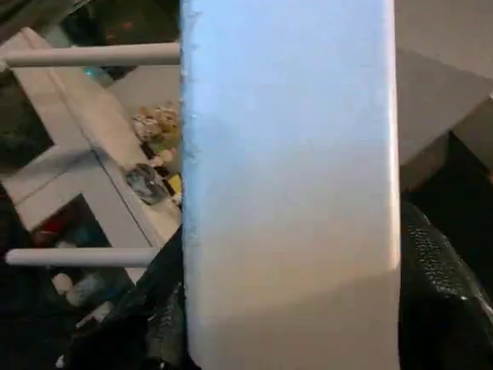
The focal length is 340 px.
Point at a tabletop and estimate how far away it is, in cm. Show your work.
Position in the image: (290, 157)
Edges: (183, 166), (398, 164)
Size in pixels = sqrt((398 - 183)^2 + (166 - 164)^2) = 215 px
Physical size: about 4.4 cm
Depth = focal length * physical size / size in pixels = 340 * 4.4 / 215 = 7.0 cm
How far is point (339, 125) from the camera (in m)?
0.07
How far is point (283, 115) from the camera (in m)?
0.07
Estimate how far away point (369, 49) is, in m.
0.07
